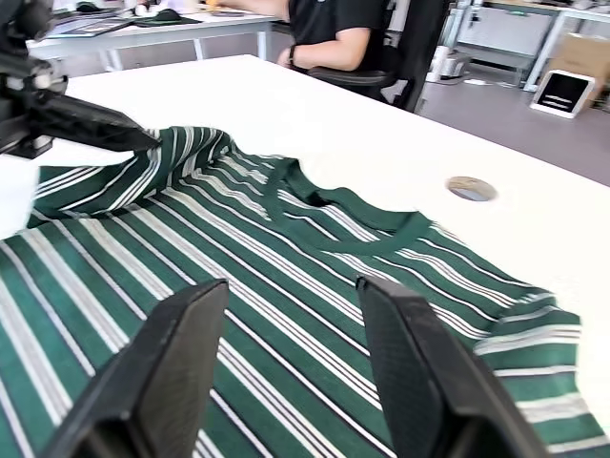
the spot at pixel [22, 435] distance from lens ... 0.153 m.
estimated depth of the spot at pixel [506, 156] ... 0.384 m.
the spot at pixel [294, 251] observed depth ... 0.248 m.
